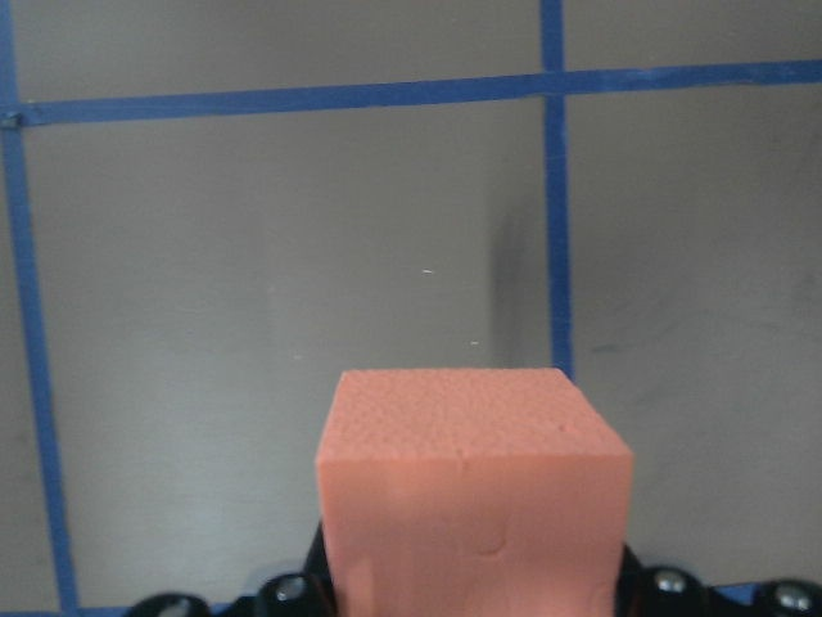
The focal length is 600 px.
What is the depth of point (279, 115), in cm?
26.4
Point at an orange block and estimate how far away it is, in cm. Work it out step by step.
Location: (475, 485)
Edge pixels: (320, 492), (628, 492)
Span in the image = 628 − 320 = 308 px
Real span ≈ 5.7 cm
Distance = focal length × real span ÷ span in the image = 600 × 5.7 ÷ 308 = 11.1 cm
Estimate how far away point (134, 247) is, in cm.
27.1
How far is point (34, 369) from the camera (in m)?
0.28
